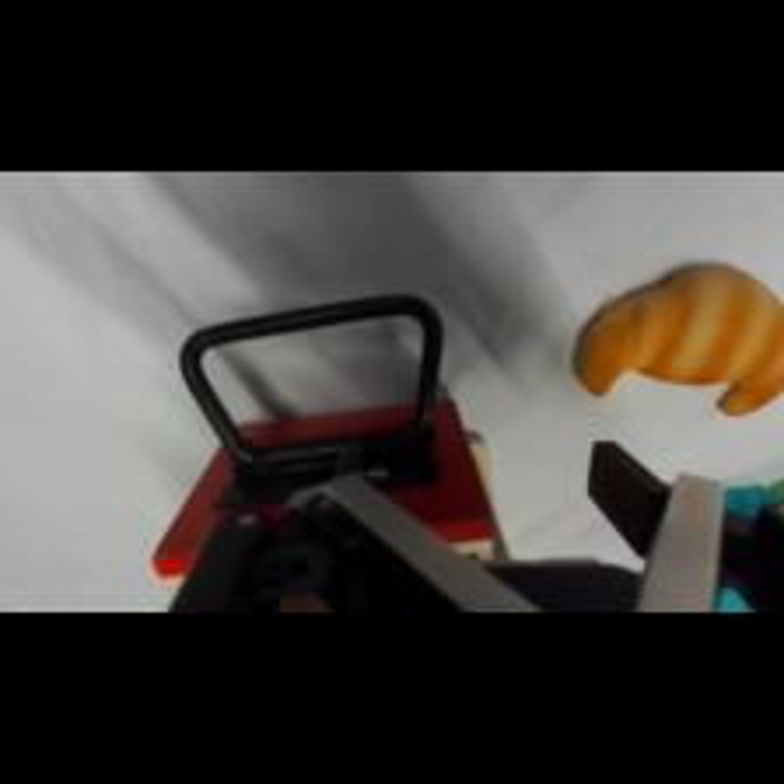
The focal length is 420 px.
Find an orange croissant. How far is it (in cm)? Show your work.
Pixel: (705, 323)
Edges: (678, 382), (695, 271)
Size in pixels = √((695 − 678)² + (382 − 271)²) = 112 px
Real size ≈ 5.2 cm
Depth = focal length × real size / size in pixels = 420 × 5.2 / 112 = 19.5 cm
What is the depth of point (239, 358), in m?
0.215
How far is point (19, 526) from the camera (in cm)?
25.8
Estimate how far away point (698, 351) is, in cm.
19.7
